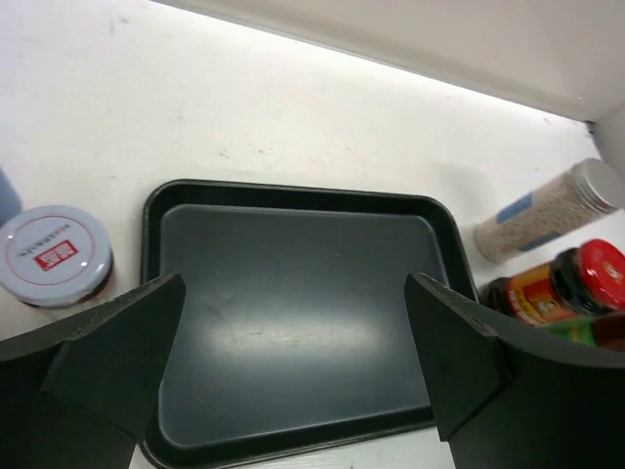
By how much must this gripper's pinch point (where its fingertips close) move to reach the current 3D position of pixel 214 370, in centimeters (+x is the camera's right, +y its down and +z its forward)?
(-7.1, 9.3, 16.7)

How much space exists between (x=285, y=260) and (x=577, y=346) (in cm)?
31.3

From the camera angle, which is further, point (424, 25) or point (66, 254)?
point (424, 25)

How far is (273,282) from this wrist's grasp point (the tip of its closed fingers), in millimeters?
220

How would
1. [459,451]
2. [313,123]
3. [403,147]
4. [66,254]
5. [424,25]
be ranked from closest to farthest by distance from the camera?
[459,451] < [66,254] < [313,123] < [403,147] < [424,25]

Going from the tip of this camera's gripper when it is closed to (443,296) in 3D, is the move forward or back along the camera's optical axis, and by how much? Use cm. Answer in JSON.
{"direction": "back", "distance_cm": 3.7}

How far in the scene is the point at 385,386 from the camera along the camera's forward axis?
362mm

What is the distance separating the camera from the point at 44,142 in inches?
13.61

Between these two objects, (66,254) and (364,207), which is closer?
(66,254)

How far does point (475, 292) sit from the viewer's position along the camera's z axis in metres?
0.42

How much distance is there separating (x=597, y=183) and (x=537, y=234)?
0.08m

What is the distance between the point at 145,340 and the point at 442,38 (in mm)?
610

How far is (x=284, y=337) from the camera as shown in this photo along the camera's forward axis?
0.35m

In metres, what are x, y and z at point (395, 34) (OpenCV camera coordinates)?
(0.133, -0.301, 0.554)

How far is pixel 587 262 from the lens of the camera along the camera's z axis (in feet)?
1.09

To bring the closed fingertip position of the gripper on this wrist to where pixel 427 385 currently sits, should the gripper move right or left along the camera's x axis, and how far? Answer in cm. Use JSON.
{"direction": "right", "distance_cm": 4.5}

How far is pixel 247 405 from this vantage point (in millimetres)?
315

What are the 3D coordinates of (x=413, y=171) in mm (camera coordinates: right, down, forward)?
(141, -89, 494)

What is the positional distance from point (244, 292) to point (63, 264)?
0.524 feet

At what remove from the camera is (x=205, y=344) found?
323mm

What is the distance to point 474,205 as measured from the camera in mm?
508

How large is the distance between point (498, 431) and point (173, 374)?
278 mm

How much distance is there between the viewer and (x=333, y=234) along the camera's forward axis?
412mm

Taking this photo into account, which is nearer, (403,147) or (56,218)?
(56,218)

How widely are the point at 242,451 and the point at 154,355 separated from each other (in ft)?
0.68

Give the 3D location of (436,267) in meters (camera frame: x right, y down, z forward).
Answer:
(0.152, 0.032, 0.442)

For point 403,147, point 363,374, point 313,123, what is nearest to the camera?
point 363,374
